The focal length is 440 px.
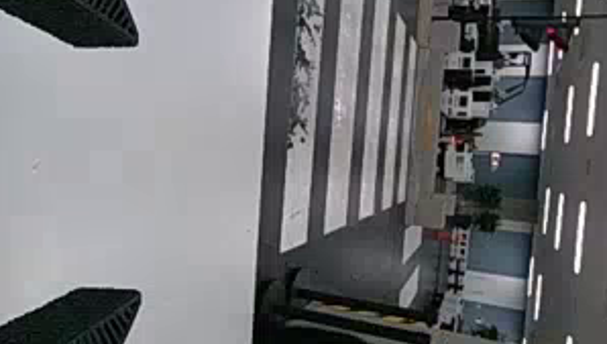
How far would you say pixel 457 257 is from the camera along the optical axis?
14.11 metres

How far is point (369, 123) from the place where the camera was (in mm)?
4242

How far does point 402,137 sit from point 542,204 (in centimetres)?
872.7

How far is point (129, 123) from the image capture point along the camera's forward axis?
1.443 ft

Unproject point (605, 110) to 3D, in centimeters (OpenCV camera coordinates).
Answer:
(458.7, -92.9, 668.0)

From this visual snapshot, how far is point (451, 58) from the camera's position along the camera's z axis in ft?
28.54

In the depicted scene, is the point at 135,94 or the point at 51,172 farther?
the point at 135,94

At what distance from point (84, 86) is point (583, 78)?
9.82 meters

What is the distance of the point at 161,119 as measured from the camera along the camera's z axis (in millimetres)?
483

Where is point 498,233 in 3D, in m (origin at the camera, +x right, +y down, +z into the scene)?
(6.046, 1.901, 13.800)

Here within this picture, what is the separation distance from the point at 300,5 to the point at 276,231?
132.1 centimetres

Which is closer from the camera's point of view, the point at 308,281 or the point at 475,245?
the point at 308,281

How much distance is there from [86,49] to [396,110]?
5.08 meters

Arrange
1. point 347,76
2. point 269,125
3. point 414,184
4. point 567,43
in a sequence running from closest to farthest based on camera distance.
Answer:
point 269,125, point 347,76, point 567,43, point 414,184

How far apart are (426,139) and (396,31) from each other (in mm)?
2631

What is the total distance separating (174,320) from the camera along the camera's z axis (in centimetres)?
53.2

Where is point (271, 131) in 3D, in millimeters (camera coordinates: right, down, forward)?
(-170, -220, 2380)

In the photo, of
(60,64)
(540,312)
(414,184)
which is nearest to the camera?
(60,64)

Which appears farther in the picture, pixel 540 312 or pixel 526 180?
pixel 526 180

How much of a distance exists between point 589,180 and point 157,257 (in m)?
8.37

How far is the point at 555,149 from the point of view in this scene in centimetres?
1110.7

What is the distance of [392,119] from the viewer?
16.847 feet

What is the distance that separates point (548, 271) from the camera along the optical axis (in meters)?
10.07
